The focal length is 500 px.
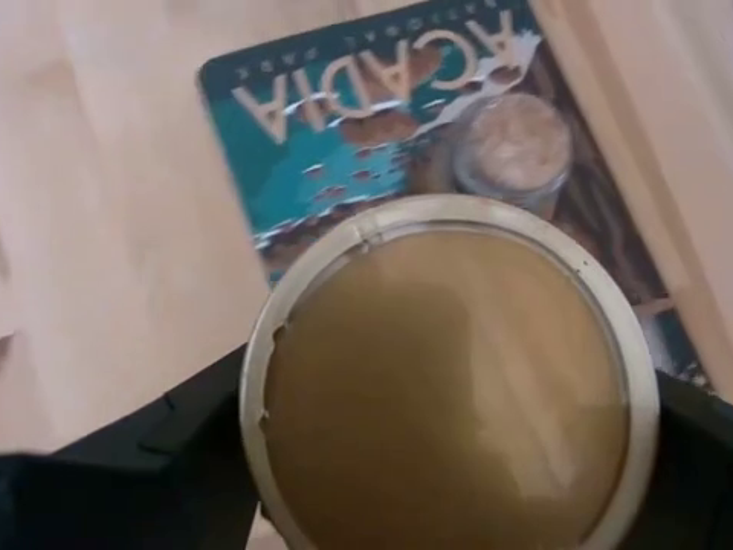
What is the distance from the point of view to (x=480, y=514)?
0.07m

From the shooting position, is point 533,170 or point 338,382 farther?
point 533,170

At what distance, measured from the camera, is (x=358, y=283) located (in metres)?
0.08

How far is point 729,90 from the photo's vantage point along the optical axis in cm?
23.1

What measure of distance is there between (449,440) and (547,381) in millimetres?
17

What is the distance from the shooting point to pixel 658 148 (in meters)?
0.22

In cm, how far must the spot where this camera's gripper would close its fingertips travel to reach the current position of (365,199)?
10.3

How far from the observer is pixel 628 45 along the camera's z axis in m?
0.23

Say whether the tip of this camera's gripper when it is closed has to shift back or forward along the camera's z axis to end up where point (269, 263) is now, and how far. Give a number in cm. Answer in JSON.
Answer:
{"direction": "forward", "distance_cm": 8.2}

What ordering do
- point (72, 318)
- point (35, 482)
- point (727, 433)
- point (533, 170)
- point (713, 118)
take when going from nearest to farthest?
point (35, 482) < point (727, 433) < point (533, 170) < point (72, 318) < point (713, 118)

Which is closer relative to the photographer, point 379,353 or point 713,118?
point 379,353

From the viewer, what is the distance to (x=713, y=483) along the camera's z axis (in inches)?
2.51

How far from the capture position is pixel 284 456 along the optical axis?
2.86 inches

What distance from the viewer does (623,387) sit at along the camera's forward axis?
0.07 metres

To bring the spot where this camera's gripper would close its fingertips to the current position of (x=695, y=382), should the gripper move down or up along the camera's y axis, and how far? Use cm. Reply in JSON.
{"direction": "down", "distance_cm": 2.7}

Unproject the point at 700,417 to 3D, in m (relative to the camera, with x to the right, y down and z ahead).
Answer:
(0.046, 0.020, 0.068)

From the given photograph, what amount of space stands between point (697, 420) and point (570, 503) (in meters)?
0.02

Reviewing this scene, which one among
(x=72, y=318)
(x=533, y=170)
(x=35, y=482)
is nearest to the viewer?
(x=35, y=482)

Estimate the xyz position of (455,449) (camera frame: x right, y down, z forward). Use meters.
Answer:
(0.013, 0.025, 0.072)

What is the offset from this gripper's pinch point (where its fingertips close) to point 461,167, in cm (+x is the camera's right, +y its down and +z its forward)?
(1.5, -5.0, 3.9)

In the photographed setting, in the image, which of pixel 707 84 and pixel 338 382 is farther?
pixel 707 84

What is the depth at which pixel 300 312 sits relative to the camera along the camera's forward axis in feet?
0.25

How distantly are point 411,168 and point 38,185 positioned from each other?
146 mm

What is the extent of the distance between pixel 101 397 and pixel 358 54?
0.17 m

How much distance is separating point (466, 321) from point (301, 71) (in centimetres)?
16.5

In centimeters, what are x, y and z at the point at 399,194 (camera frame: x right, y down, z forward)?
(1.3, -3.2, 20.1)

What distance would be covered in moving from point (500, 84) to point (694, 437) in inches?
7.19
